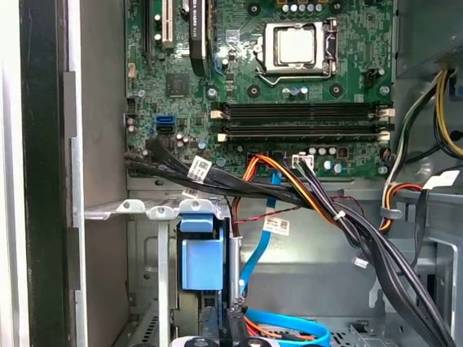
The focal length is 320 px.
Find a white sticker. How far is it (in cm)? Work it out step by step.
Pixel: (445, 178)
Endpoints: (426, 182), (457, 177)
Apparent size = √((457 - 426)² + (182 - 177)²) = 31 px
True size ≈ 2.1 cm
Depth = focal length · true size / apparent size = 320 · 2.1 / 31 = 21.7 cm
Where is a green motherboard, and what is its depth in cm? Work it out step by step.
Pixel: (165, 88)
Endpoints: (126, 86), (391, 86)
Apparent size = 391 - 126 = 265 px
True size ≈ 24.3 cm
Depth = focal length · true size / apparent size = 320 · 24.3 / 265 = 29.3 cm
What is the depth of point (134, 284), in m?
0.33
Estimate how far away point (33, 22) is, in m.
0.15
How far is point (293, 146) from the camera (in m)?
0.29
